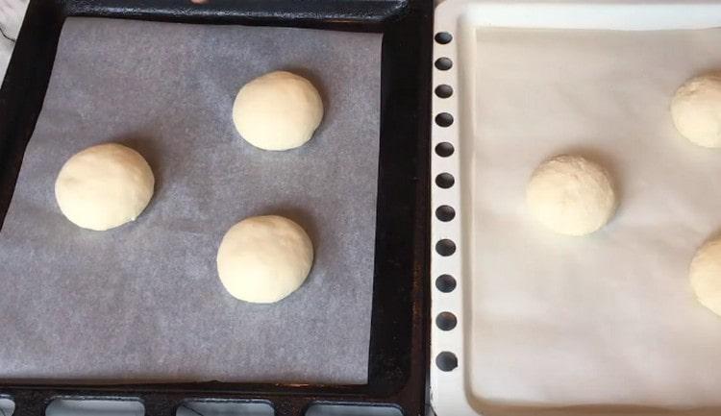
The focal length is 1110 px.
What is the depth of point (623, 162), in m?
1.024
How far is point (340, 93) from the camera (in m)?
1.068
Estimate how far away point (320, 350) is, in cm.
93.4
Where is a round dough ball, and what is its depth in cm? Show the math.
Location: (104, 186)
Edge pixels: (57, 200), (152, 172)
Apparent span = √((152 − 57)² + (200 − 172)²) = 99 px
Real span ≈ 8.8 cm
Distance from the camera = focal length × real span / apparent span = 1110 × 8.8 / 99 = 98.7 cm
